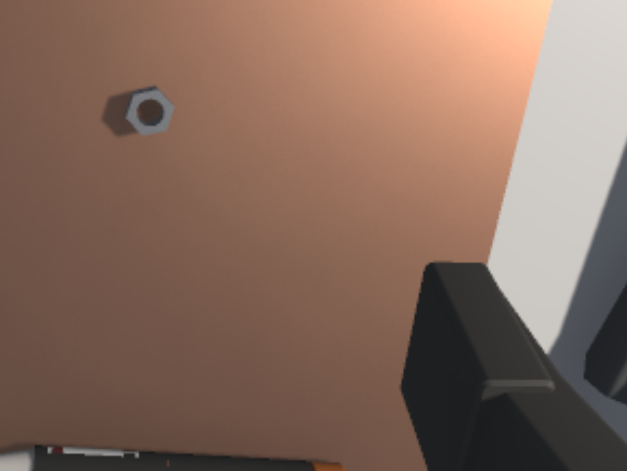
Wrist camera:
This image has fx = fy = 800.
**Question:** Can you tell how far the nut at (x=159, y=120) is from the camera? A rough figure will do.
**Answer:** Approximately 18cm

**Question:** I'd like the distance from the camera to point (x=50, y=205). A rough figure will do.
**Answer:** Approximately 18cm

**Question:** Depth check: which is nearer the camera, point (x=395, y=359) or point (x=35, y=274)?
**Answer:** Point (x=35, y=274)

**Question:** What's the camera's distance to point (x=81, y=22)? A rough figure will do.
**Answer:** Approximately 17cm

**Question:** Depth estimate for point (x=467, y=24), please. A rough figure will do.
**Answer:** Approximately 19cm

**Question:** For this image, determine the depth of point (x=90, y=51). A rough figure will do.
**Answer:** Approximately 17cm

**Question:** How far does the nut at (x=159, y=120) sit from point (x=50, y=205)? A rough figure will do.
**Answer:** Approximately 3cm

